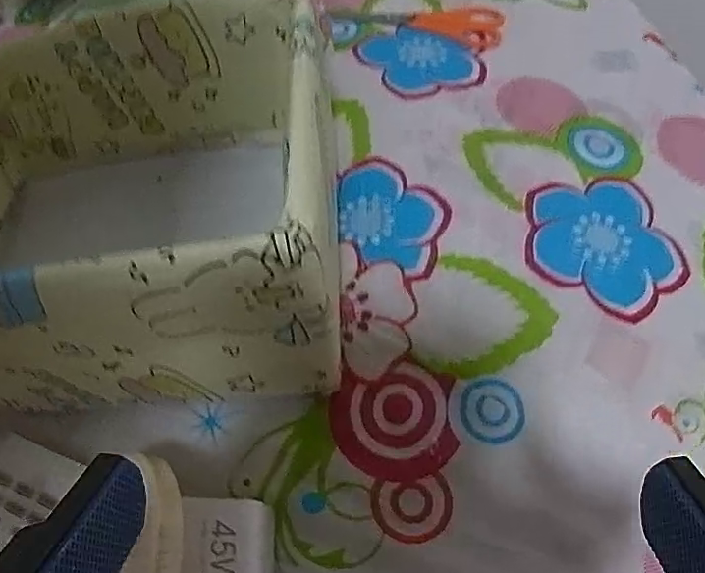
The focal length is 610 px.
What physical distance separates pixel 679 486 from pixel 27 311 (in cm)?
18.0

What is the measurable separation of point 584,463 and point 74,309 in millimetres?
188

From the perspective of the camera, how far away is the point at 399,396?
0.772 ft

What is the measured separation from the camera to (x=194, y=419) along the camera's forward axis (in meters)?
0.238

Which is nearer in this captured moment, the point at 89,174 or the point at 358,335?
the point at 358,335

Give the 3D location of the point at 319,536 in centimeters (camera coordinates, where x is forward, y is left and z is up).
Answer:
(20.7, 1.3, -9.1)

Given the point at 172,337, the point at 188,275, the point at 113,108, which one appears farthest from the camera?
the point at 113,108

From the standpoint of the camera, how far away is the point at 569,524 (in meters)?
0.199

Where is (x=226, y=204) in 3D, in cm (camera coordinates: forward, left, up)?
(29.1, 6.2, 4.0)

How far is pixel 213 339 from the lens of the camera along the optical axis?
19.3 cm

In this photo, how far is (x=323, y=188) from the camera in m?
0.192

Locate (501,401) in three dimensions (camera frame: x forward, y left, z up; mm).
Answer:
(229, -58, -45)

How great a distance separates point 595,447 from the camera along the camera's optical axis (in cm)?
21.4

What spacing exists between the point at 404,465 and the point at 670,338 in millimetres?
128

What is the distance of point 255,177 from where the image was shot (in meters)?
0.299

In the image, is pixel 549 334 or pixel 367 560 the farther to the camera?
pixel 549 334

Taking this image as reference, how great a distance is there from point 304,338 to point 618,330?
136mm

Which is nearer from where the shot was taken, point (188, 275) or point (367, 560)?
point (188, 275)

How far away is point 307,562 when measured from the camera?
7.95 inches

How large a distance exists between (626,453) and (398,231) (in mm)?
143

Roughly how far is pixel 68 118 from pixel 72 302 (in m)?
0.159

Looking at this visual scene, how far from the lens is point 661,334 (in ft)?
0.780

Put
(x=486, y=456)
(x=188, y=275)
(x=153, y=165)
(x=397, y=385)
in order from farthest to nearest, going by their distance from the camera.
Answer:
(x=153, y=165), (x=397, y=385), (x=486, y=456), (x=188, y=275)
